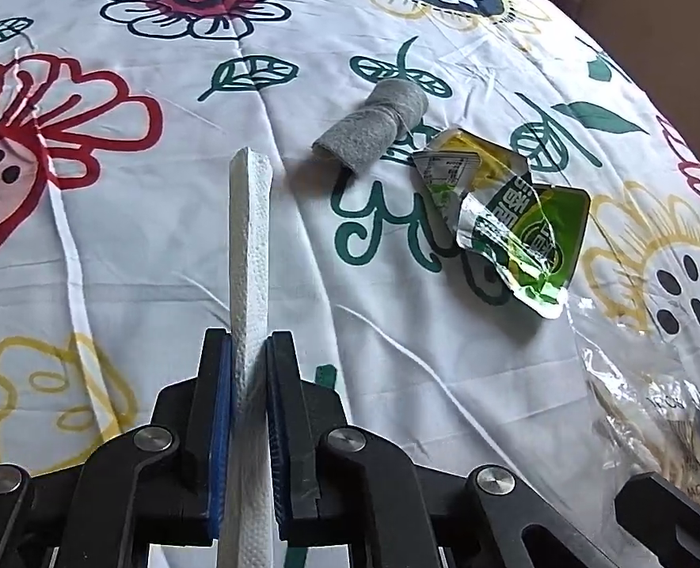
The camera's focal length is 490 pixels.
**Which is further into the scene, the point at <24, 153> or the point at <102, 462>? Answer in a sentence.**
Between the point at <24, 153> and the point at <102, 462>, the object deeper in the scene is the point at <24, 153>.

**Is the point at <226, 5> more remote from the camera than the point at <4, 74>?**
Yes.

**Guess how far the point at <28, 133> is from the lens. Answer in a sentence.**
The point at <28, 133> appears at a camera distance of 206 mm.

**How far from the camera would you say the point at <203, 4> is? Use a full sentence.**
The camera's distance to the point at <203, 4> comes out to 314 mm.

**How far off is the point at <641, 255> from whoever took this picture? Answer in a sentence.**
In this image, the depth of the point at <641, 255> is roughly 265 mm.

